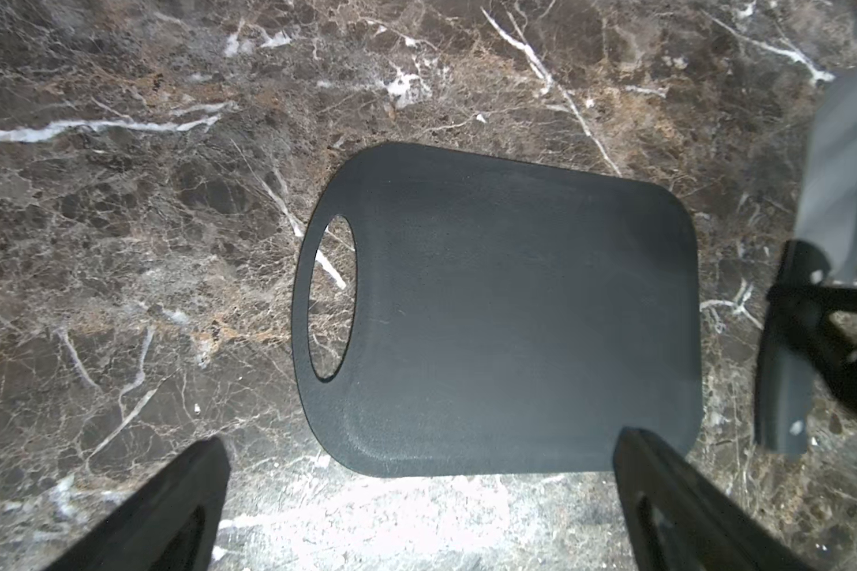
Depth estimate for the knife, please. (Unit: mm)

260 mm.

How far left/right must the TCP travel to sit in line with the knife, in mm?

277 mm to the right.

